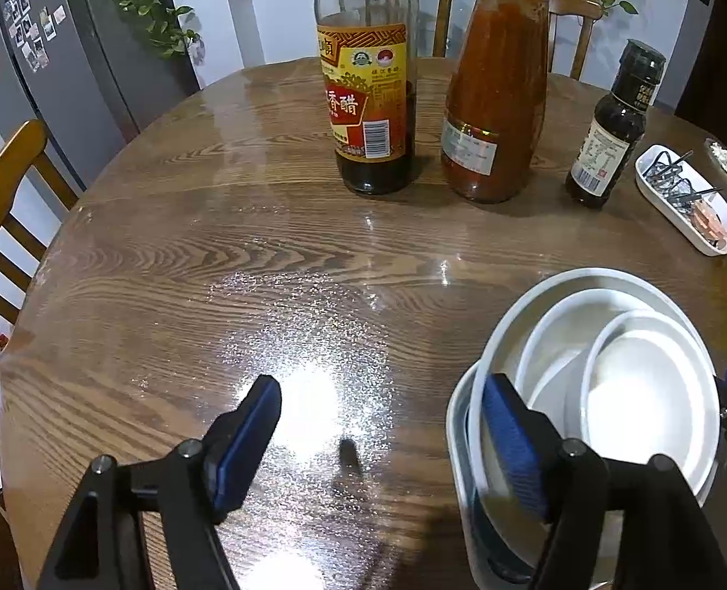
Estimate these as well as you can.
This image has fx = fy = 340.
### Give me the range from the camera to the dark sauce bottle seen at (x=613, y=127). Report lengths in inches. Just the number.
7.0

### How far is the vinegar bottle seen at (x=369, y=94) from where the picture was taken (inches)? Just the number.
7.2

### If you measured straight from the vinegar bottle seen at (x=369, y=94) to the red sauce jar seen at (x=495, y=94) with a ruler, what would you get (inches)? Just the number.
3.1

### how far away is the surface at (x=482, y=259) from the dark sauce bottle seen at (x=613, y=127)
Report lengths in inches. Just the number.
6.0

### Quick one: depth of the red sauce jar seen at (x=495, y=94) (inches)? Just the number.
6.7

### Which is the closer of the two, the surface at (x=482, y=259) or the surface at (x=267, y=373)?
surface at (x=267, y=373)

